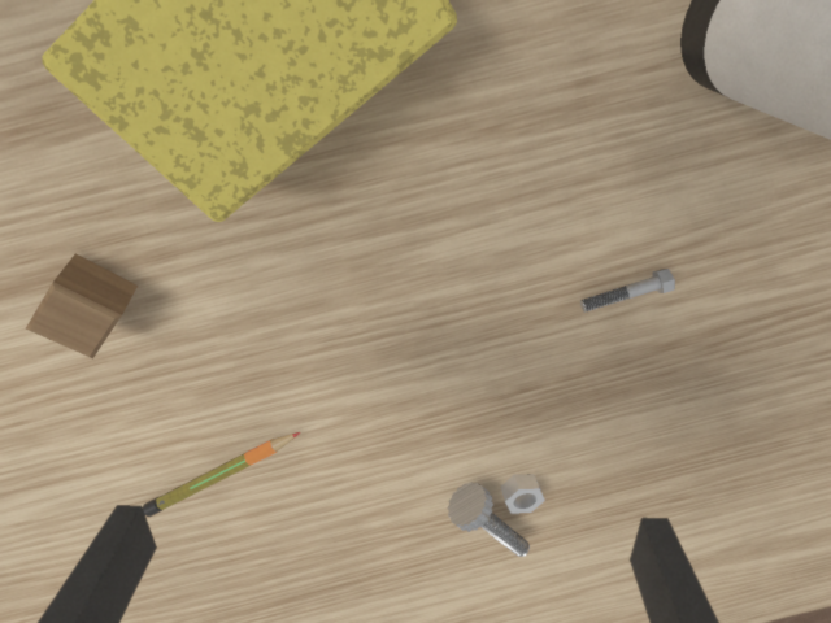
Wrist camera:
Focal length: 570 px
Input: From the wrist camera, does the sponge near x=236, y=79 show up left or right of the gripper?
Output: Pretty sure it's left.
Input: Give me the side offset to the bolt near x=477, y=513, measured from the fingertips.
Output: For the bolt near x=477, y=513: 1.3 inches to the right.
Input: How far must the end effector move forward until its tips are level with the pencil?
Output: The pencil: 4.0 inches.
Input: Please report the distance between the fingertips and the block near x=82, y=306.
Output: Looks like 5.3 inches.
Input: Along the line the hand is pointing, how far ahead of the fingertips does the bolt near x=477, y=513 lie?
Output: 4.3 inches more.
Input: On which side, left or right, of the fingers is the bolt near x=632, y=290?
Output: From what I can see, right.
